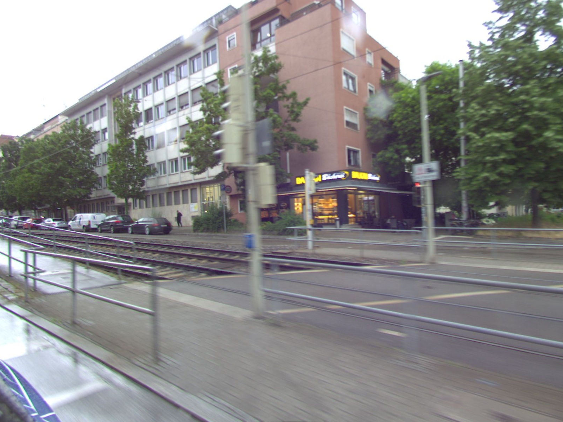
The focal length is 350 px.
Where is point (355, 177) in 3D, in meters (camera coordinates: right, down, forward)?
(4.94, -2.16, 22.98)

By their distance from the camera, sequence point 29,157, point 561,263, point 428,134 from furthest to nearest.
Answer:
1. point 29,157
2. point 428,134
3. point 561,263

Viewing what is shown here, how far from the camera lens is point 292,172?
26.7m

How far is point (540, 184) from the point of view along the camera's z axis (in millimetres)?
16765

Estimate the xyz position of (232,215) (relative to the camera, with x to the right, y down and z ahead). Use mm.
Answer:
(-3810, 348, 27429)

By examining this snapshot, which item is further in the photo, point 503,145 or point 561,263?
point 503,145

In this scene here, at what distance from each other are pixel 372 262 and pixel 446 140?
52.5ft

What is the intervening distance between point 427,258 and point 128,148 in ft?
109

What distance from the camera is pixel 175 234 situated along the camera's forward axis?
1155 inches

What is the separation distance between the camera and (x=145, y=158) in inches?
1452

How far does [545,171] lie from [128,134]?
35862mm

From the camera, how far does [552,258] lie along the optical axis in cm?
1014

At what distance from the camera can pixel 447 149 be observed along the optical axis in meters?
27.3

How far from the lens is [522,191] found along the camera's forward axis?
62.9 feet

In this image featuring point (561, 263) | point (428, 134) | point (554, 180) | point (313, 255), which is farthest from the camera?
point (428, 134)

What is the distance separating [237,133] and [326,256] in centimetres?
786

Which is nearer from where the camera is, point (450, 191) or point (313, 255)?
point (313, 255)

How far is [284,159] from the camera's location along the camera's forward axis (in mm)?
27240

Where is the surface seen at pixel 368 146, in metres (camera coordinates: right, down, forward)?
(6.95, -4.98, 27.74)

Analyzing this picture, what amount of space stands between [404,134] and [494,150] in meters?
8.70

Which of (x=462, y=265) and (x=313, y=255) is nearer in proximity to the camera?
(x=462, y=265)

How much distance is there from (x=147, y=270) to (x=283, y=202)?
17.3m

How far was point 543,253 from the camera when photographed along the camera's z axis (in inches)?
463
